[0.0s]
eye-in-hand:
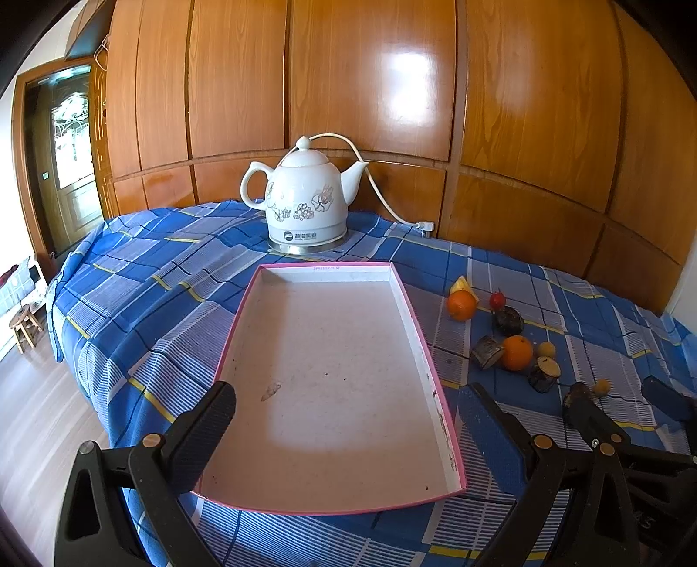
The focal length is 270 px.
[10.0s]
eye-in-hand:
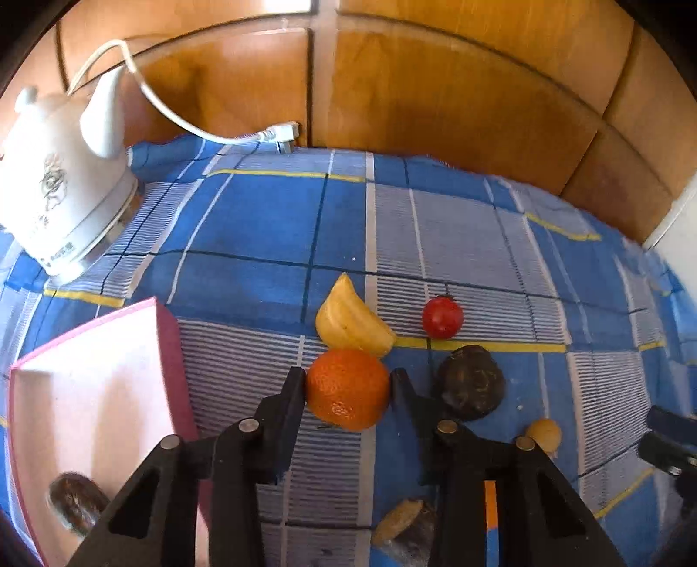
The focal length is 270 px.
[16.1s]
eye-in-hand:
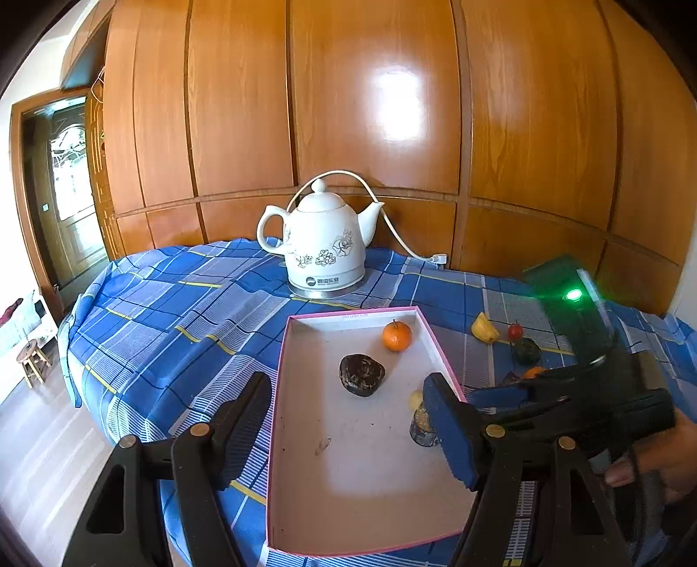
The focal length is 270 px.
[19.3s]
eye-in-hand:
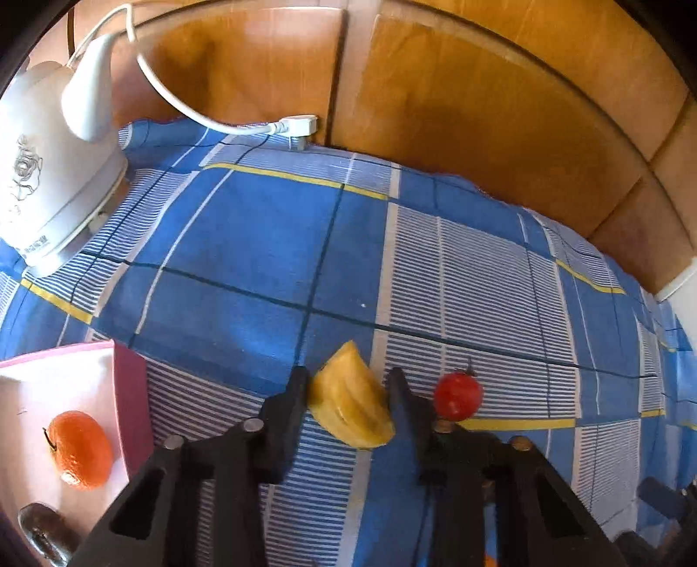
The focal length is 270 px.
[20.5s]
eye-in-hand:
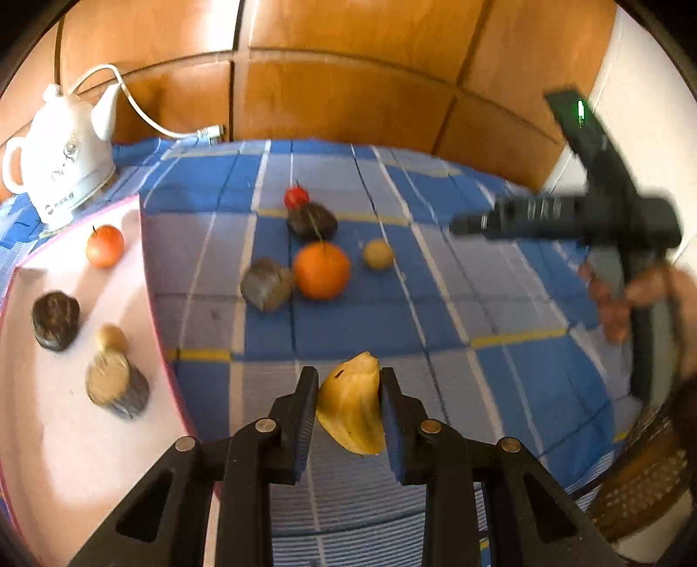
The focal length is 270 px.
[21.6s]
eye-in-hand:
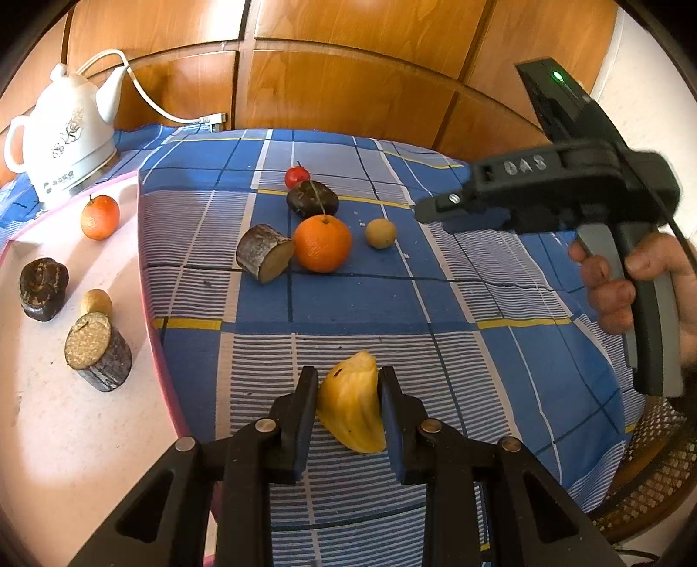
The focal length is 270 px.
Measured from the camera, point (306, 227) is 17.1cm away.
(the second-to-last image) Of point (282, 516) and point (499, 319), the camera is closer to point (282, 516).
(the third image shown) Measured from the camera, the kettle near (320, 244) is 42.2cm away.
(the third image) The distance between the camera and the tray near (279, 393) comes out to 26.4cm.
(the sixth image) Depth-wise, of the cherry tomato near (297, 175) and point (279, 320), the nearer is point (279, 320).
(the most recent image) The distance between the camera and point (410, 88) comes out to 35.0cm.
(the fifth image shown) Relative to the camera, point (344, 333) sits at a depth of 18.7cm.
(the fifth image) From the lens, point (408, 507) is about 11.8cm away.
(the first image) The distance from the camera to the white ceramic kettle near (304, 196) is 39.6cm.
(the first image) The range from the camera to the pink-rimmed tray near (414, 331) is 26.8cm.
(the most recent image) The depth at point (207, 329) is 13.9cm.
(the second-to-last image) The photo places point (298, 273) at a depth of 18.5cm.
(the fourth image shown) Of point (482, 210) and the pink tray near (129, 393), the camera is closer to the pink tray near (129, 393).
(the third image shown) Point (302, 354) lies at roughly 34.5cm from the camera.
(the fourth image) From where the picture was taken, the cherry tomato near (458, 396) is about 11.6cm away.
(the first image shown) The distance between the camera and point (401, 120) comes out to 43.9cm.
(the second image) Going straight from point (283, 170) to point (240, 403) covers 21.0cm.
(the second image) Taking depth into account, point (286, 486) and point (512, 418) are 14.0cm apart.
